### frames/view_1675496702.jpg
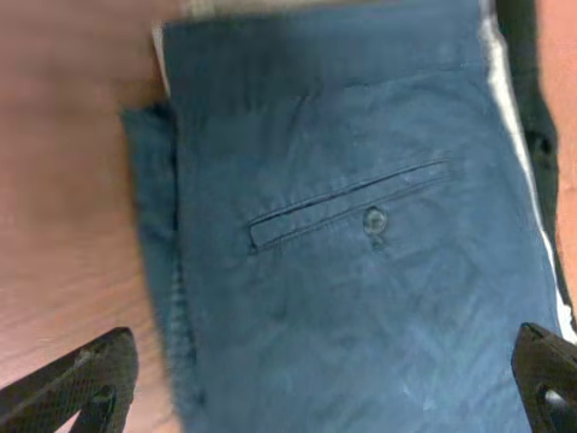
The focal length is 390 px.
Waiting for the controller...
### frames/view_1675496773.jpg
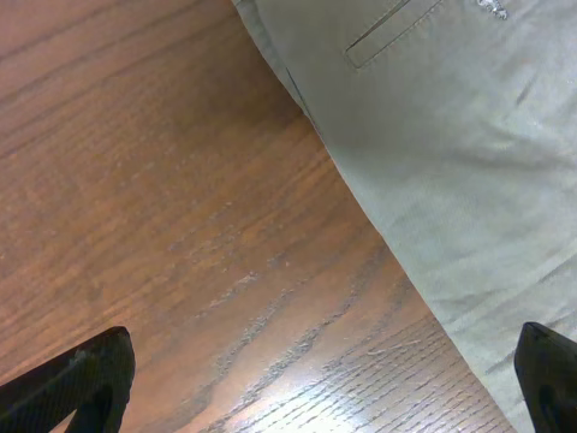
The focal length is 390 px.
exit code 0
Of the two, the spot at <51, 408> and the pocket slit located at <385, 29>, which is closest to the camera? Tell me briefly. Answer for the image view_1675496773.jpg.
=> The spot at <51, 408> is closest.
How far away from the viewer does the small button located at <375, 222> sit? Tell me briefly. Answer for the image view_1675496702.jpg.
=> I'd say 22.3 centimeters.
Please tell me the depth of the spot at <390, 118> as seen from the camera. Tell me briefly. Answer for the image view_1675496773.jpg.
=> The depth is 18.6 centimeters.
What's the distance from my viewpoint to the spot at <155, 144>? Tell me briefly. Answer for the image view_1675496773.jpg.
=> I'd say 21.8 centimeters.
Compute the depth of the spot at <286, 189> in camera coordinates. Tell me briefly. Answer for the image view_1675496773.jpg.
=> It's about 20.9 centimeters away.
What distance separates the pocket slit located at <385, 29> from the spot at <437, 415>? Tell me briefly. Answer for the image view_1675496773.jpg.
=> Somewhere around 19.9 centimeters.
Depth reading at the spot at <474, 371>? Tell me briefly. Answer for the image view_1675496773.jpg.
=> Looks like 18.2 centimeters.
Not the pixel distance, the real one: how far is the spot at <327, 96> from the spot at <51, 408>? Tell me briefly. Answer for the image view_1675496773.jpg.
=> Roughly 16.4 centimeters.
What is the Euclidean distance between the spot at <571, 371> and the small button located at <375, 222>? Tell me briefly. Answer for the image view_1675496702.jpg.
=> Best guess: 15.6 centimeters.
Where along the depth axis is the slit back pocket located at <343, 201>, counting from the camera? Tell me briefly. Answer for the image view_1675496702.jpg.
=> Looks like 21.5 centimeters.
